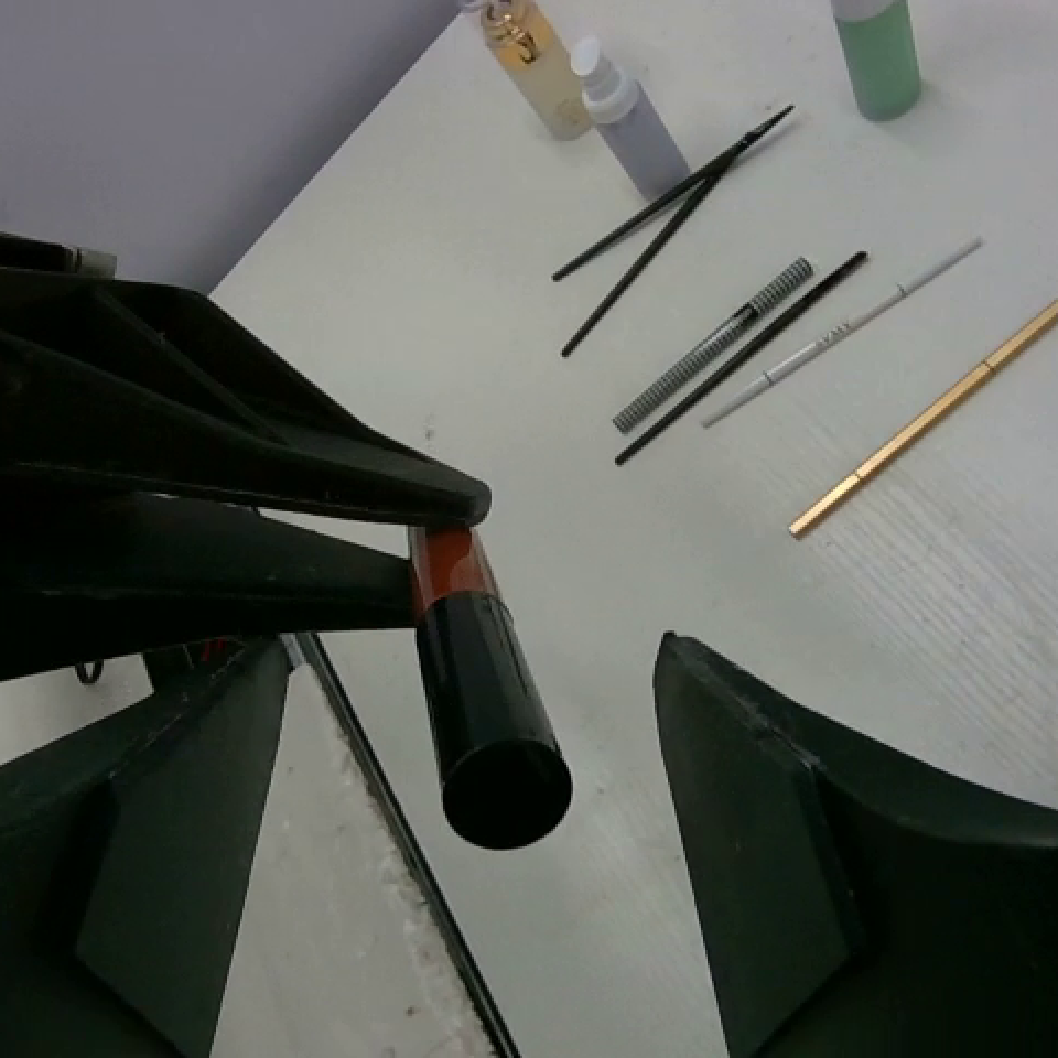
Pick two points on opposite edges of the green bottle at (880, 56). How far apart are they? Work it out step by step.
Physical span ≈ 3.0 cm
Edge pixels: (847, 63), (912, 51)
Span in the image = √((912 − 847)² + (63 − 51)²) = 66 px
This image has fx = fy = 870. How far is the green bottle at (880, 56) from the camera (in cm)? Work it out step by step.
Distance = focal length × physical span ÷ span in the image = 870 × 3.0 ÷ 66 = 39.5 cm
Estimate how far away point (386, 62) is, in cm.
69.6
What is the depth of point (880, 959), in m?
0.065
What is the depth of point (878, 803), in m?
0.072
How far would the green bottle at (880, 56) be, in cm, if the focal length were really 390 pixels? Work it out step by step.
Distance = focal length × physical span ÷ span in the image = 390 × 3.0 ÷ 66 = 17.7 cm
